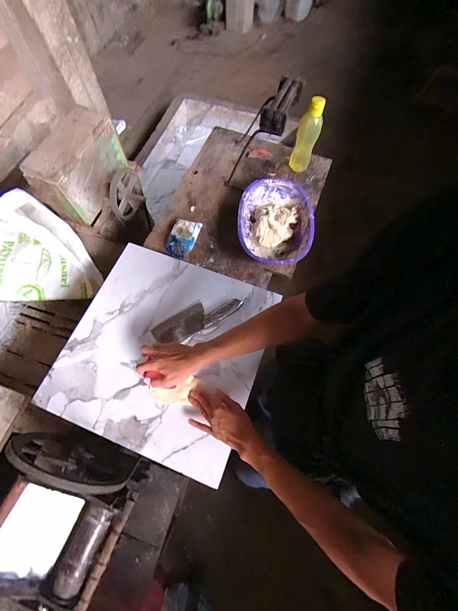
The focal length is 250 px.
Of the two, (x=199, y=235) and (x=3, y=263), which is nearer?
(x=199, y=235)

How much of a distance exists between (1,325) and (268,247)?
1170mm

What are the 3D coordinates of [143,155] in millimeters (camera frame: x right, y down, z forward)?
(-720, -1268, 2131)

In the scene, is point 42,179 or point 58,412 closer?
point 58,412

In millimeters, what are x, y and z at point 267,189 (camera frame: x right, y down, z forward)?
(125, -376, 820)

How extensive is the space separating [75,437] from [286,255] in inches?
32.47

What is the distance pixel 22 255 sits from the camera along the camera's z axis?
1.029 metres

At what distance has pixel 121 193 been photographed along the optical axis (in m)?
1.021

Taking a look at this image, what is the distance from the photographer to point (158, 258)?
0.770 meters

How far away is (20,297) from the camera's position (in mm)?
967

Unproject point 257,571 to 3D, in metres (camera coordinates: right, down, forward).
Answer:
(0.136, 1.273, 1.209)

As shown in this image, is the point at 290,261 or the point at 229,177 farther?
the point at 229,177

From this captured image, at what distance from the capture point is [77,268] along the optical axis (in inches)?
39.49

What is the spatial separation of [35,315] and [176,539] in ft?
4.033

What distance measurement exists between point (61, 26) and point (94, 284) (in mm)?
1353

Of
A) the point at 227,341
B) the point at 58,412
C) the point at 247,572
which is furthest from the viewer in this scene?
the point at 247,572

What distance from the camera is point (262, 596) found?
115.7 centimetres

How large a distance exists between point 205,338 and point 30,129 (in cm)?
167.2

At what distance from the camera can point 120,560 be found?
68.1 cm

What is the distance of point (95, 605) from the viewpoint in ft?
2.150

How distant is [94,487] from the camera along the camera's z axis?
19.41 inches

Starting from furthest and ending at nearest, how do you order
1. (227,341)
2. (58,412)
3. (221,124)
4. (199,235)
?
1. (221,124)
2. (199,235)
3. (58,412)
4. (227,341)

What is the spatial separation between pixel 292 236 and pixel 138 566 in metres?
1.026
